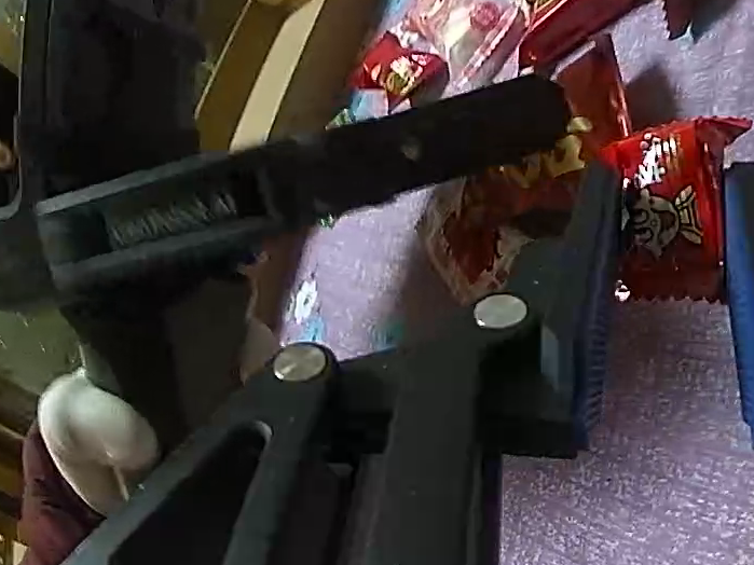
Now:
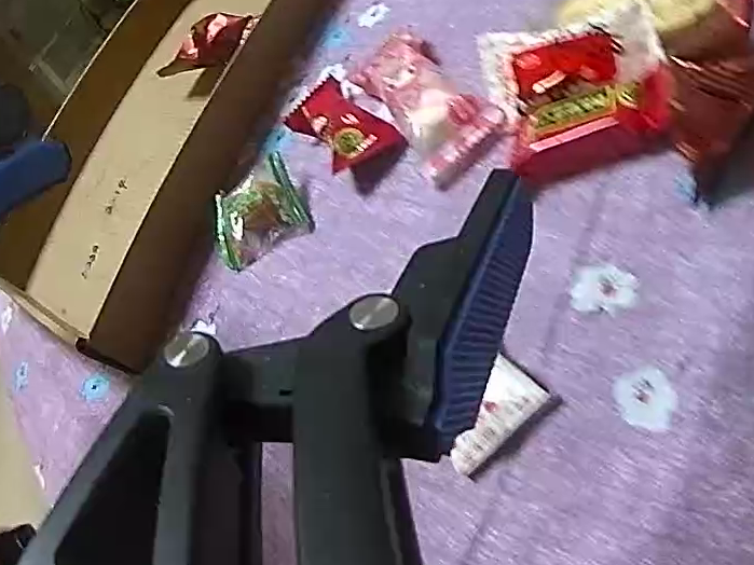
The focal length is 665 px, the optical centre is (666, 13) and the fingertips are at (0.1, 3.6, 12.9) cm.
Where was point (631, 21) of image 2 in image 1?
out of view
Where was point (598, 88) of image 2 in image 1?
out of view
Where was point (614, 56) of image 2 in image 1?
out of view
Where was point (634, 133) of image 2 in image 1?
out of view
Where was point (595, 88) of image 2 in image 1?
out of view
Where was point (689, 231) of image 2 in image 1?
[675, 64]
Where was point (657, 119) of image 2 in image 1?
out of view
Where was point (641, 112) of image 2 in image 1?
out of view
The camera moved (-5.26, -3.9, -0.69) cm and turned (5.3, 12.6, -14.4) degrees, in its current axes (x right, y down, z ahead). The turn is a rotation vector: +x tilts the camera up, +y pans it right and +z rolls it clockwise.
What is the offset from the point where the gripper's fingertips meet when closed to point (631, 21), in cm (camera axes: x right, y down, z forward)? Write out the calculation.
In image 1: out of view, so can't triangulate
Depth by eye: about 24.1 cm
Right of the camera = (x - centre x) * depth / focal length = (631 - 666) * 24.1 / 665 = -1.3 cm
Down from the camera = (y - centre y) * depth / focal length = (21 - 13) * 24.1 / 665 = 0.3 cm
From the fingertips = (right, down, depth) - fingertips = (-1.3, 0.3, 24.1) - (0.1, 3.6, 12.9) = (-1.4, -3.3, 11.2) cm
Would the fingertips close on that exact spot? no
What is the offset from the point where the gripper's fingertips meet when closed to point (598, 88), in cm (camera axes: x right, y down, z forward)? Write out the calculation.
In image 1: out of view, so can't triangulate
Depth by eye: about 23.4 cm
Right of the camera = (x - centre x) * depth / focal length = (598 - 666) * 23.4 / 665 = -2.4 cm
Down from the camera = (y - centre y) * depth / focal length = (88 - 13) * 23.4 / 665 = 2.6 cm
From the fingertips = (right, down, depth) - fingertips = (-2.4, 2.6, 23.4) - (0.1, 3.6, 12.9) = (-2.5, -1.0, 10.5) cm
Would the fingertips close on that exact spot? no
